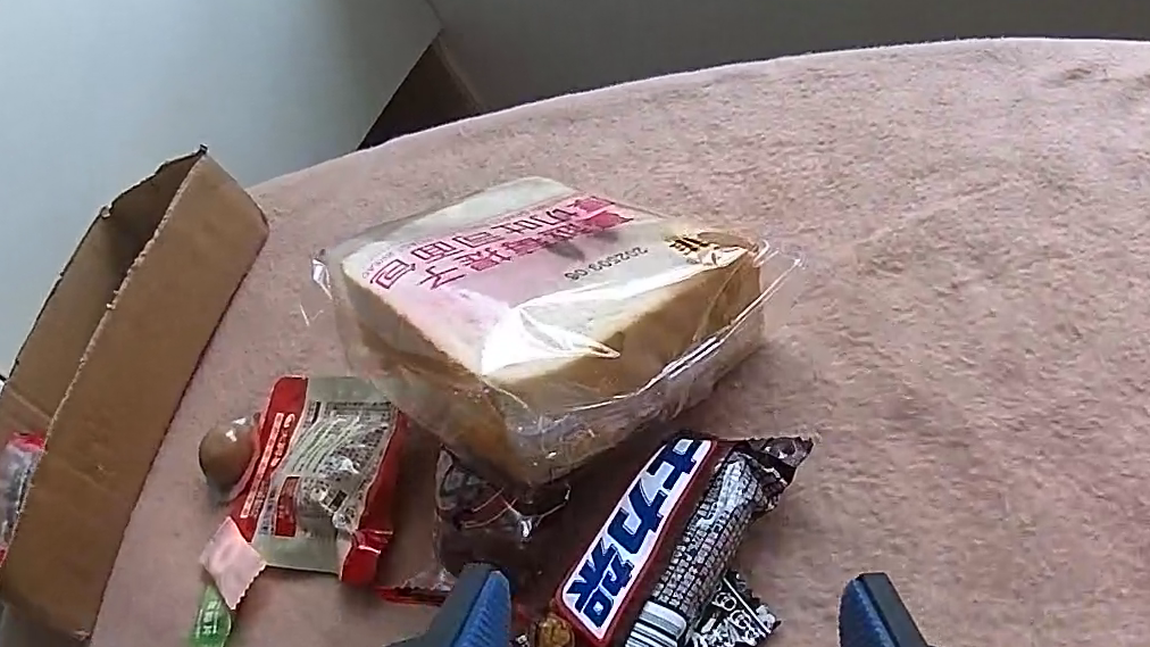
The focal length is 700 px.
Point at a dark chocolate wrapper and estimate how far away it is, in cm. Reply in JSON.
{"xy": [653, 596], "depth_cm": 14.2}
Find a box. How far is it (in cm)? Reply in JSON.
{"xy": [124, 329], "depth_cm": 25.9}
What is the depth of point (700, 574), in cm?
14.4
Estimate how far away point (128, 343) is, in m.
0.263
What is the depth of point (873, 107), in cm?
22.8
